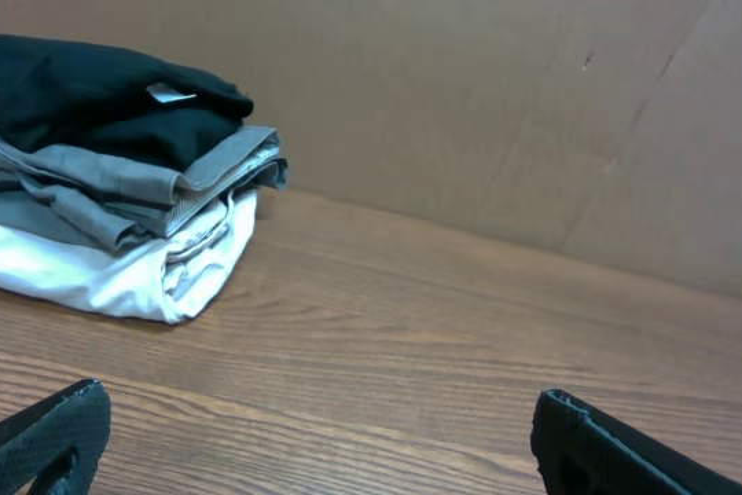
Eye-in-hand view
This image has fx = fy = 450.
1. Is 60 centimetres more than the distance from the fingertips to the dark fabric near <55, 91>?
yes
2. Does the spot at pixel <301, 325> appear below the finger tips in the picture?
no
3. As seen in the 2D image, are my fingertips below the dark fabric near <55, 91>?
yes
